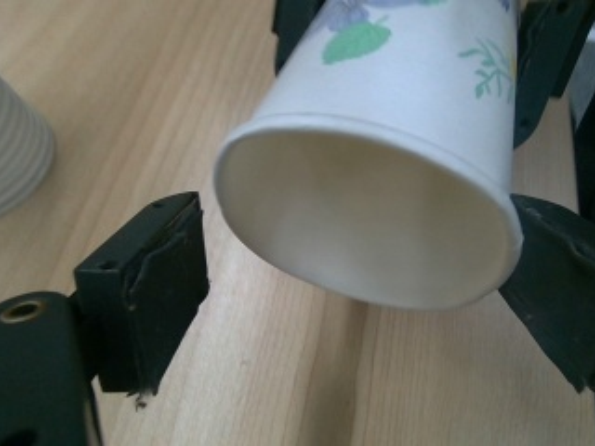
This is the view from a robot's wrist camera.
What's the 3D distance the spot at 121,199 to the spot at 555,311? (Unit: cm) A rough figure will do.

about 19 centimetres

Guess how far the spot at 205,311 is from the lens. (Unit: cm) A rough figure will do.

about 17 centimetres

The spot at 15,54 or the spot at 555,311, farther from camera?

the spot at 15,54

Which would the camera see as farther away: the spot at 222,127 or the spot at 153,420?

the spot at 222,127

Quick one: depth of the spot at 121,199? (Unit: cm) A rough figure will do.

about 20 centimetres

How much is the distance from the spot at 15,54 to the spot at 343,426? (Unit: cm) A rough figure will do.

about 28 centimetres

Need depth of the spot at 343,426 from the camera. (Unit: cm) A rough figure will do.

about 15 centimetres

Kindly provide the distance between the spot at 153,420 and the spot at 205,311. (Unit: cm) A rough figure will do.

about 4 centimetres

